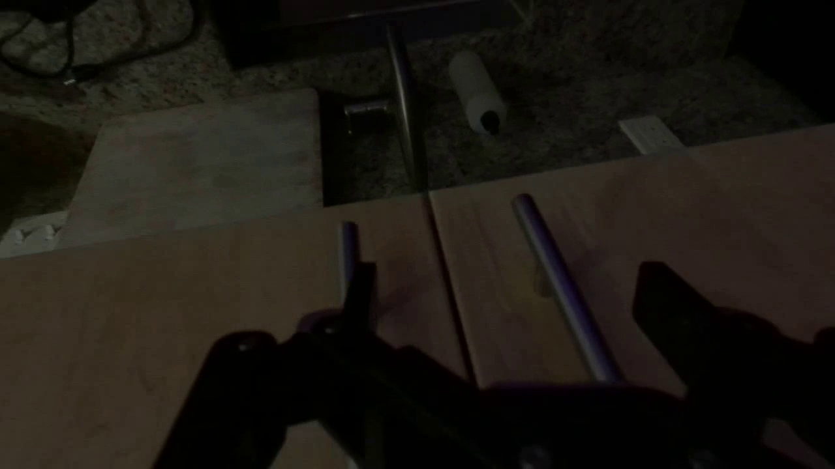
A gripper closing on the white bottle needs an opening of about 2.3 inches.
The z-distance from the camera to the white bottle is 29.8 inches.
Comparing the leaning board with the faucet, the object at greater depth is the leaning board.
